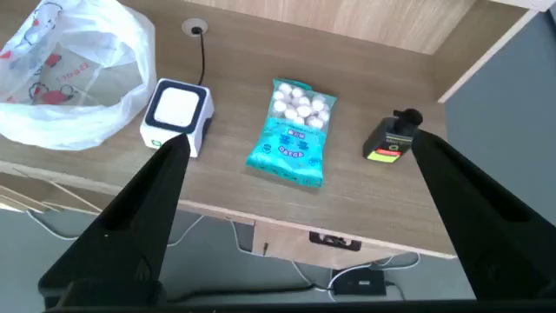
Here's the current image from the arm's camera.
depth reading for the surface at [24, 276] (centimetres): 100.5
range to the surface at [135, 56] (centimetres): 59.1
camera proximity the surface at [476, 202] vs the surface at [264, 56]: surface at [476, 202]
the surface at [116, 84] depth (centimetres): 56.3
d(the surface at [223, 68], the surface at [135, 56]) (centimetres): 18.3
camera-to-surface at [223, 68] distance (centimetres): 61.6
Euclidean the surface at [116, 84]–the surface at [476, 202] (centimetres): 62.9
